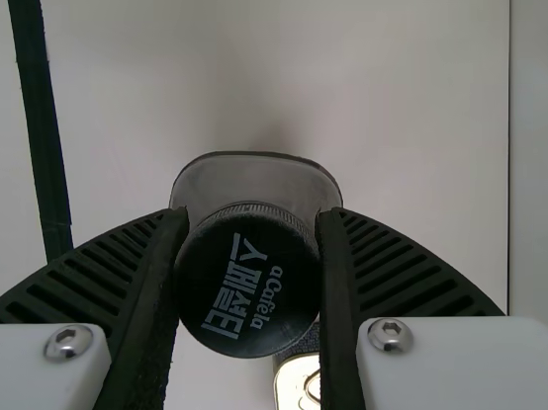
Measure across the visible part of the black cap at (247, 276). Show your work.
Actual size ≈ 3.9 cm
Opposite edges: (247, 204), (247, 357)
Size in pixels = 357 - 204 = 153 px
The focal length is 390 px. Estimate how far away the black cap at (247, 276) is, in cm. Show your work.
Depth = focal length * actual size / size in pixels = 390 * 3.9 / 153 = 9.9 cm
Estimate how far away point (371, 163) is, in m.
0.26
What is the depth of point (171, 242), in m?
0.10
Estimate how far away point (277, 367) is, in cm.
23.4
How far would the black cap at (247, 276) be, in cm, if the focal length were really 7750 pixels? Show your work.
Depth = focal length * actual size / size in pixels = 7750 * 3.9 / 153 = 197.5 cm
